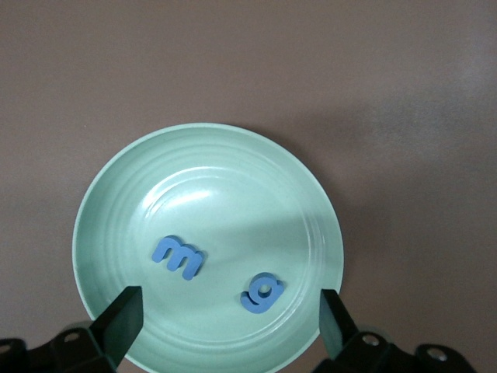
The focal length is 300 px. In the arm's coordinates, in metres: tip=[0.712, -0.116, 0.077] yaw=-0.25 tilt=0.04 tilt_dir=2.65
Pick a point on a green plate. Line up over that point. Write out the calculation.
Green plate: at (218, 186)
Going straight down, the gripper lands at: (242, 260)
Gap right in the image ~ -0.017 m
Gap up in the image ~ 0.059 m
Image right, in the arm's axes = (cos(yaw), sin(yaw)) = (cos(-0.25), sin(-0.25)) = (0.969, -0.247)
Image up, in the arm's axes = (-sin(yaw), cos(yaw)) = (0.247, 0.969)
Move = gap right * image right + gap up * image up = -0.017 * (0.969, -0.247) + 0.059 * (0.247, 0.969) = (-0.002, 0.061) m
New position = tip + move = (0.712, -0.116) + (-0.002, 0.061) = (0.710, -0.055) m
Distance to move = sqrt((-0.002)**2 + 0.061**2) = 0.061 m
Lined up to begin with (within 0.02 m)? 0.061 >= 0.02, so no
